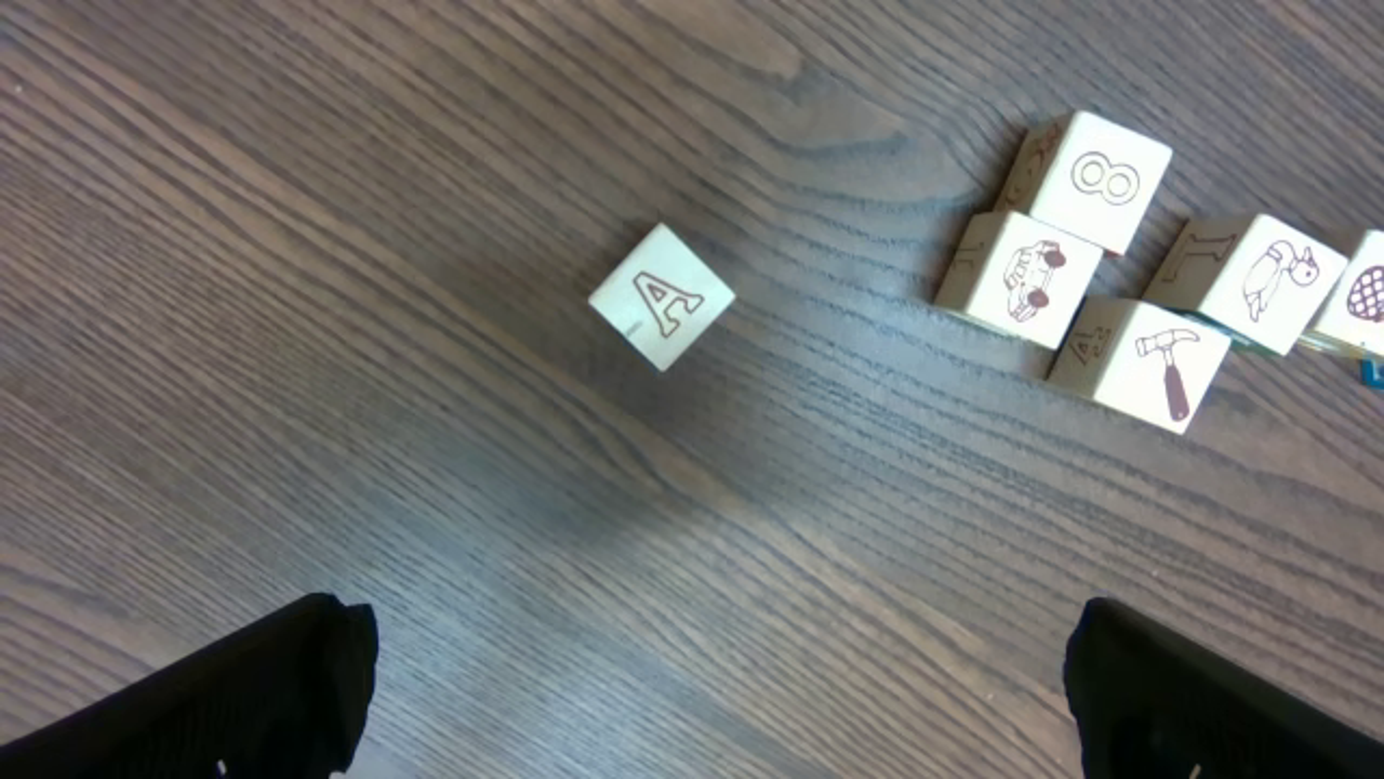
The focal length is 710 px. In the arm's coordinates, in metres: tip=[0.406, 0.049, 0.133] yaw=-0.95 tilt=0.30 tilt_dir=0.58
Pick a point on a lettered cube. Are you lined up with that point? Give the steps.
Lettered cube: pixel (1246, 273)
Going straight down, the gripper lands at: (686, 427)
Offset right in the picture ≈ 0.155 m
Offset up in the picture ≈ 0.052 m
Picture right, in the arm's axes = (cos(yaw), sin(yaw)) = (cos(-0.95), sin(-0.95)) = (0.582, -0.813)
Picture up, in the arm's axes = (-sin(yaw), cos(yaw)) = (0.813, 0.582)
Move = offset right × picture right + offset up × picture up = 0.155 × (0.582, -0.813) + 0.052 × (0.813, 0.582) = (0.132, -0.096) m
Goal = tip + move = (0.406, 0.049) + (0.132, -0.096) = (0.538, -0.047) m
Distance to move = √(0.132² + (-0.096)²) = 0.163 m
Lined up (within 0.02 m)? 0.163 ≥ 0.02, so no
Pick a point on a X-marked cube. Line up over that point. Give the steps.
X-marked cube: pixel (660, 299)
Going straight down, the gripper lands at: (686, 427)
Offset right in the picture ≈ -0.008 m
Offset up in the picture ≈ 0.042 m
Picture right, in the arm's axes = (cos(yaw), sin(yaw)) = (cos(-0.95), sin(-0.95)) = (0.582, -0.813)
Picture up, in the arm's axes = (-sin(yaw), cos(yaw)) = (0.813, 0.582)
Move = offset right × picture right + offset up × picture up = -0.008 × (0.582, -0.813) + 0.042 × (0.813, 0.582) = (0.029, 0.031) m
Goal = tip + move = (0.406, 0.049) + (0.029, 0.031) = (0.435, 0.080) m
Distance to move = √(0.029² + 0.031²) = 0.042 m
Already lined up (within 0.02 m)? 0.042 ≥ 0.02, so no
